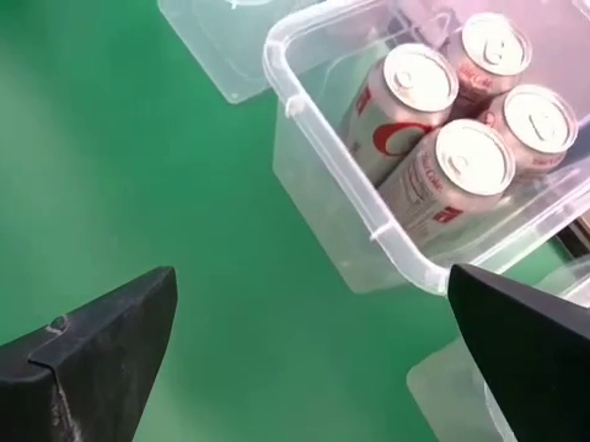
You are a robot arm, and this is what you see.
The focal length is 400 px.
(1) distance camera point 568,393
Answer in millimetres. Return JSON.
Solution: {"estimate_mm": 71}
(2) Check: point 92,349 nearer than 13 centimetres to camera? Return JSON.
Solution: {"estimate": true}
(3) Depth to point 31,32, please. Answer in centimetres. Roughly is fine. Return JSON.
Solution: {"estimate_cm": 37}
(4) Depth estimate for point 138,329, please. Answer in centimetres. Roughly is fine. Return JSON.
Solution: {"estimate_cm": 8}
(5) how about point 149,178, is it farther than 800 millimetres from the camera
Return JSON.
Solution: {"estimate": false}
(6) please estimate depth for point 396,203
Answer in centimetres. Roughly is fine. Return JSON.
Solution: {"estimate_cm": 30}
